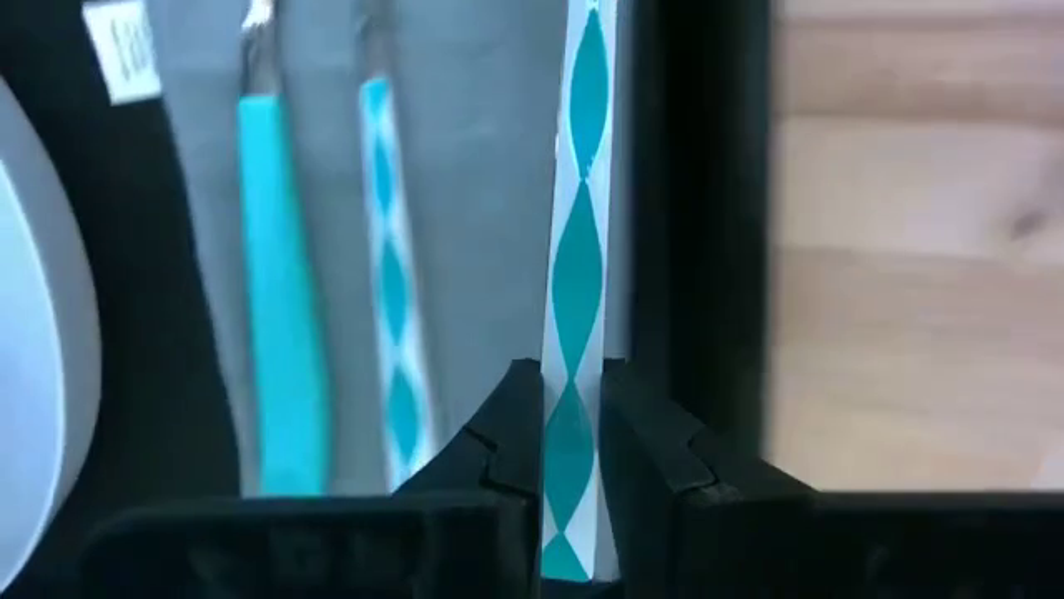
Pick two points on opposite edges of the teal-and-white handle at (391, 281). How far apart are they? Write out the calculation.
Physical size ≈ 1.2 cm
Opposite edges: (373, 283), (416, 280)
Apparent size = √((416 - 373)² + (283 - 280)²) = 43 px
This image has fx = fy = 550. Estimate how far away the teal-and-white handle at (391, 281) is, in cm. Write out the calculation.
Distance = focal length · physical size / apparent size = 550 · 1.2 / 43 = 15.3 cm
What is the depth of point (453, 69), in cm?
13.0
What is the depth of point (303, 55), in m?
0.135
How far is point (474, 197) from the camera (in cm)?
13.6
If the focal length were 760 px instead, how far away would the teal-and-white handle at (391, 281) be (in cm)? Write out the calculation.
Distance = focal length · physical size / apparent size = 760 · 1.2 / 43 = 21.2 cm
